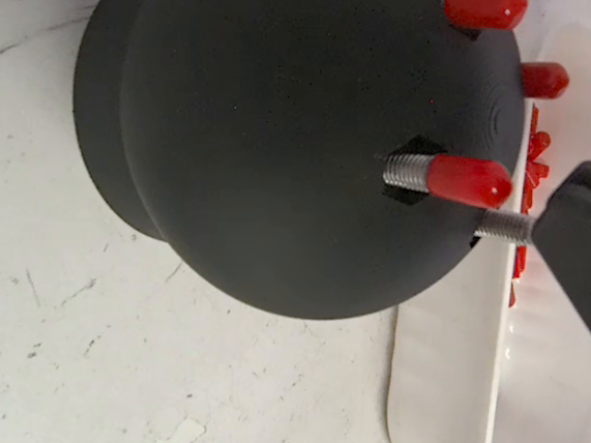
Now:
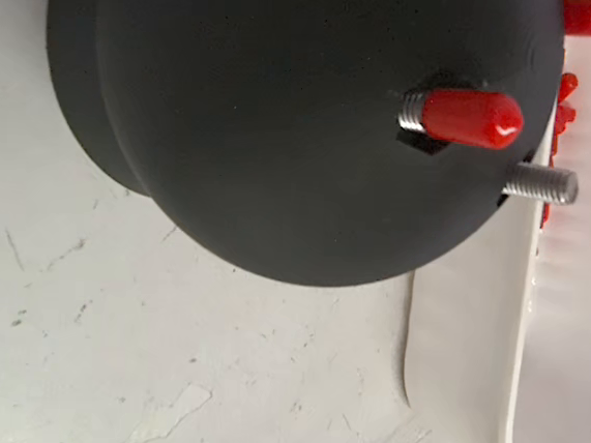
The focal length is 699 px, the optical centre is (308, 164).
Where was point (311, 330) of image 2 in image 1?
[299, 370]
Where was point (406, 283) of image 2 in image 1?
[389, 326]
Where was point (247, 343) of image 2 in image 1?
[240, 380]
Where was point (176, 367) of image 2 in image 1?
[173, 402]
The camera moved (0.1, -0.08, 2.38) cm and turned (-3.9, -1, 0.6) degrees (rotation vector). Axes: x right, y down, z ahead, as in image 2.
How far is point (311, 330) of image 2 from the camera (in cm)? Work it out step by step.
Match in image 1: (299, 370)
Lens distortion: small, but non-square pixels can throw off triangulation
Estimated depth ≈ 29.6 cm
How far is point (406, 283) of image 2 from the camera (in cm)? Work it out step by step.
Match in image 1: (389, 326)
Lens distortion: small, but non-square pixels can throw off triangulation
Estimated depth ≈ 34.6 cm
